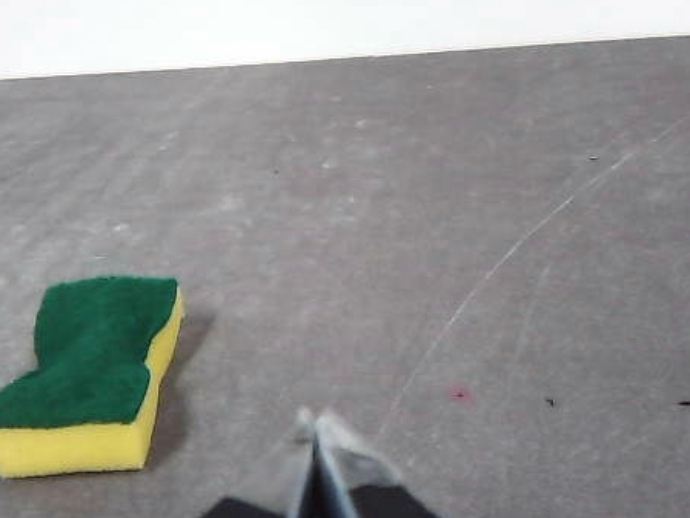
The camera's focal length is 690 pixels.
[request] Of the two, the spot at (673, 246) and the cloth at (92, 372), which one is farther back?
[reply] spot at (673, 246)
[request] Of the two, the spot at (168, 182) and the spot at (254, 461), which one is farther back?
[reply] spot at (168, 182)
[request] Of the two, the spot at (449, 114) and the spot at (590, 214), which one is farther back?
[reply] spot at (449, 114)
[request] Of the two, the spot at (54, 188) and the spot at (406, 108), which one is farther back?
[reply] spot at (406, 108)
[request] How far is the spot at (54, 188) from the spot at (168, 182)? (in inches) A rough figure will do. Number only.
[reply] 4
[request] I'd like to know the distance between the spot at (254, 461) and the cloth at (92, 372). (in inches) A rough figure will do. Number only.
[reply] 3
